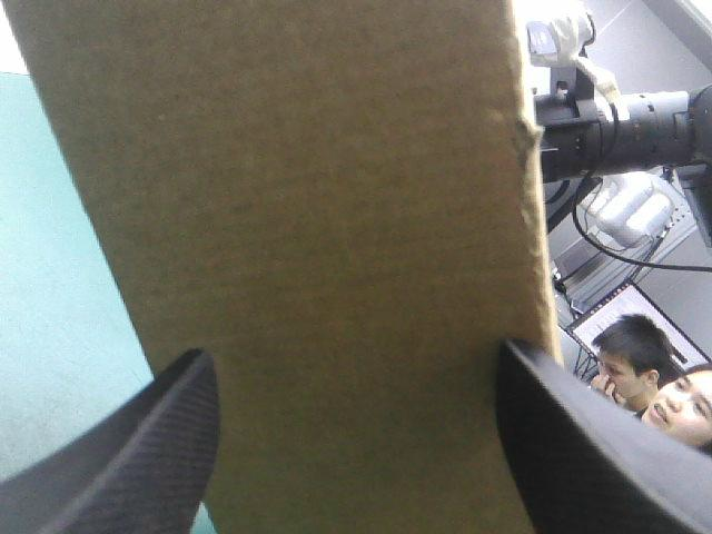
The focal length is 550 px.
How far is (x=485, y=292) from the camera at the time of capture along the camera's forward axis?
11.7 centimetres

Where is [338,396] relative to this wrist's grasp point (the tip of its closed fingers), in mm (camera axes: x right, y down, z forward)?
(-5, 6, 10)

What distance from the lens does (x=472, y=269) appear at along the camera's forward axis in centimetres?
11.6

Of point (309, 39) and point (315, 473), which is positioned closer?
point (309, 39)

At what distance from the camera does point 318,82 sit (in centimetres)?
10.9

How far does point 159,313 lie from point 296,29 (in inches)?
2.82

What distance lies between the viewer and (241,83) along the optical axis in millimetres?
111

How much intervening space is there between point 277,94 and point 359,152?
20mm

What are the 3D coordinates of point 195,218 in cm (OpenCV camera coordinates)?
(-3.4, -0.5, 12.2)

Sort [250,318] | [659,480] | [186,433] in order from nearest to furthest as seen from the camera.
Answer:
[659,480], [186,433], [250,318]

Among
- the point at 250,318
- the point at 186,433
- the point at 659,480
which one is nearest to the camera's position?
the point at 659,480

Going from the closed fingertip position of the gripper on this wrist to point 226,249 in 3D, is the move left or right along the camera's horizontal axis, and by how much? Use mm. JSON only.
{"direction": "left", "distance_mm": 30}

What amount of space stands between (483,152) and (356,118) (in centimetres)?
2.6

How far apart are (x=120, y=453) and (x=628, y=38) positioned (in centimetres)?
232.9

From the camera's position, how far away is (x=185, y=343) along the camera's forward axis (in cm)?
13.2

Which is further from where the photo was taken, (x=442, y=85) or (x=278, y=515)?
(x=278, y=515)

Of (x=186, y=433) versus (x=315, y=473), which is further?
(x=315, y=473)

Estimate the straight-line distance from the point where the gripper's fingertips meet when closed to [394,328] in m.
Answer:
0.014

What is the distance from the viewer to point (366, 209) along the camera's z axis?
0.116 meters

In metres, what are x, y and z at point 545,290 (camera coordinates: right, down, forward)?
(0.041, 0.011, 0.116)

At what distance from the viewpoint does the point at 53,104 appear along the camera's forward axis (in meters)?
0.118

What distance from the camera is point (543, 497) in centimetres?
9.5

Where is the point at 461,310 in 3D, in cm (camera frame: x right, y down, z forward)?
(2.4, 1.5, 11.9)

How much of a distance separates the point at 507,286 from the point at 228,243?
6.1cm

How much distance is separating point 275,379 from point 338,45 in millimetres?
77

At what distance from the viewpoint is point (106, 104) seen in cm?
11.6

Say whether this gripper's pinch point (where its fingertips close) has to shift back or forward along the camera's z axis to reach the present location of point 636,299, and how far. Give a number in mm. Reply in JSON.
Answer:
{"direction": "forward", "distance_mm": 1652}
